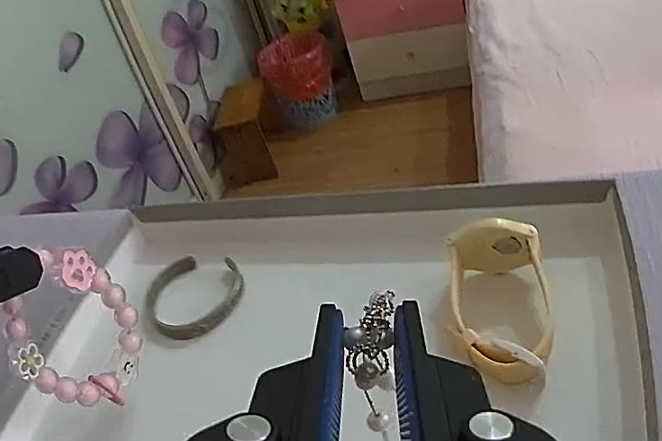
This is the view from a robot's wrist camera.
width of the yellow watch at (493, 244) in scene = 5 cm
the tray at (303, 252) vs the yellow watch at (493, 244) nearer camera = The yellow watch
